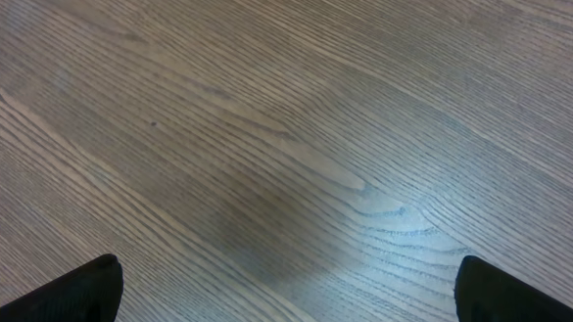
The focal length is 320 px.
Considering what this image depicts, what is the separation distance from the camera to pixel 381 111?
28.5 cm

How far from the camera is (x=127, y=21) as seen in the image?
12.38 inches

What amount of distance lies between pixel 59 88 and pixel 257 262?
0.259 metres

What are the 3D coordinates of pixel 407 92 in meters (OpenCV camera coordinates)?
(0.109, -0.062, 0.285)

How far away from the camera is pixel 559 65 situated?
0.913ft

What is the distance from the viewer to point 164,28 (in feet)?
1.018

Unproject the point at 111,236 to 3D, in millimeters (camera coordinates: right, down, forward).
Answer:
(-161, 69, 290)

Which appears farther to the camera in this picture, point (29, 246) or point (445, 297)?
point (29, 246)

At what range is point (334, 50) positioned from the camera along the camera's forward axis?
0.968ft

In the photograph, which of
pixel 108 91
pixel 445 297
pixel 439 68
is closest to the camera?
pixel 445 297

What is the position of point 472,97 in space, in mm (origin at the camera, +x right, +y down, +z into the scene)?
(165, -56, 281)

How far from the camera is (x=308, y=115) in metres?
0.289

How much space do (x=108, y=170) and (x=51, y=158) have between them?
0.200 feet

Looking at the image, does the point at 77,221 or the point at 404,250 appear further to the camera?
the point at 77,221

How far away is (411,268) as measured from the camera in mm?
267

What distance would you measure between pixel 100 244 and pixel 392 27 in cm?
33.5

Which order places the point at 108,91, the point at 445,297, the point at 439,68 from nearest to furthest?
1. the point at 445,297
2. the point at 439,68
3. the point at 108,91

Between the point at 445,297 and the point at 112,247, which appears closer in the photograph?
the point at 445,297

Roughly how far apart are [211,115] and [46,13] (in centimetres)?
21.0

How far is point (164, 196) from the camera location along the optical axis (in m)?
0.290

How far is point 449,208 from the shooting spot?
0.271m

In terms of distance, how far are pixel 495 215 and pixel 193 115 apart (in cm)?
27.9

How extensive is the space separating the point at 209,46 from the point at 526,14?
0.960ft
